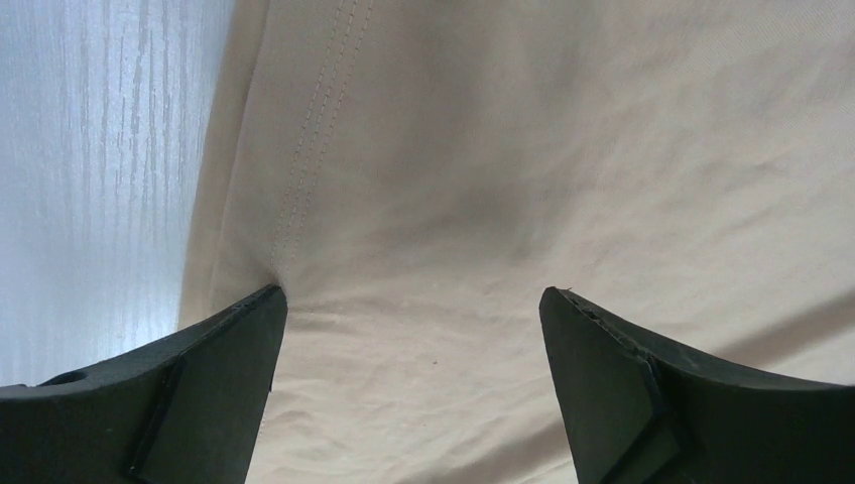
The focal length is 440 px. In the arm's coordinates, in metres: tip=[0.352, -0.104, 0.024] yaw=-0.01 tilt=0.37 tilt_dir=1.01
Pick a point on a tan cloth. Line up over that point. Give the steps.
Tan cloth: at (485, 182)
Going straight down, the gripper lands at: (412, 277)
Error right in the image ≈ 0.025 m
Error up in the image ≈ 0.037 m
Image right, in the arm's axes = (cos(yaw), sin(yaw)) = (cos(-0.01), sin(-0.01)) = (1.000, -0.010)
Image up, in the arm's axes = (-sin(yaw), cos(yaw)) = (0.010, 1.000)
Move = error right × image right + error up × image up = 0.025 × (1.000, -0.010) + 0.037 × (0.010, 1.000) = (0.025, 0.037) m
Target = tip + move = (0.352, -0.104) + (0.025, 0.037) = (0.377, -0.067) m
Length of the move = √(0.025² + 0.037²) = 0.045 m
Lined up to begin with (within 0.02 m)? 0.045 ≥ 0.02, so no
